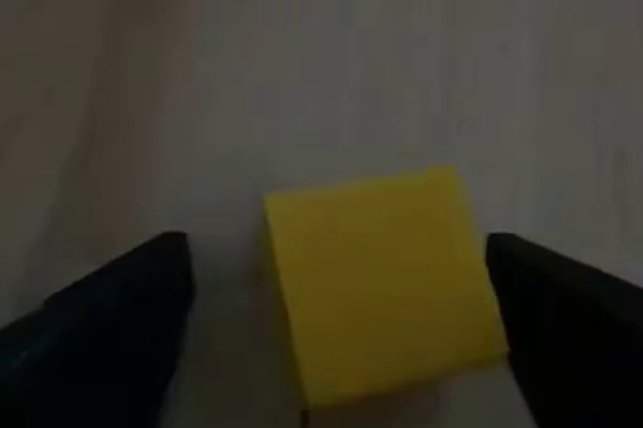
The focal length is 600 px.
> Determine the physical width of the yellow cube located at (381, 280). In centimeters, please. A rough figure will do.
3 centimeters, roughly.
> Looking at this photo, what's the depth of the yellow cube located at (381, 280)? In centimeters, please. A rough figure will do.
It's about 9 centimeters away.
